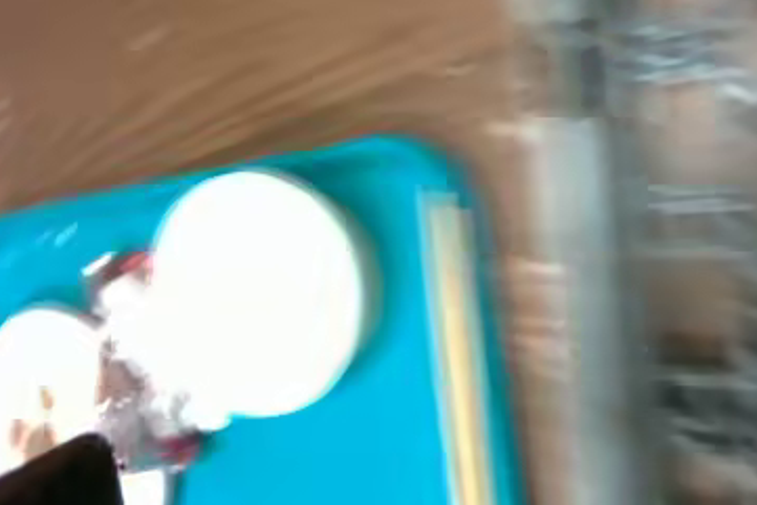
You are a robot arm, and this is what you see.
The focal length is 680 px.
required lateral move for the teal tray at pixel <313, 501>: left
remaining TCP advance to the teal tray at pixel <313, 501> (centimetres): 21.4
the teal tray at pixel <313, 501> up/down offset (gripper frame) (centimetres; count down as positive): +23.4
